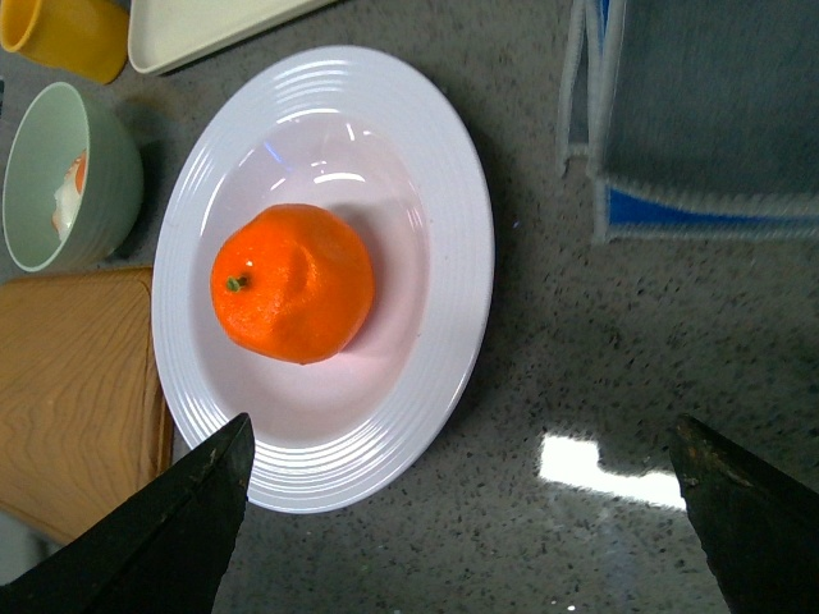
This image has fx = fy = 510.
- Image-space vertical direction needed to move the plate located at <342, 131> onto the orange located at <291, 275>: up or down?
= down
- Is the 9 centimetres finger gap wide enough to fit the orange located at <291, 275>? Yes or no?
= Yes
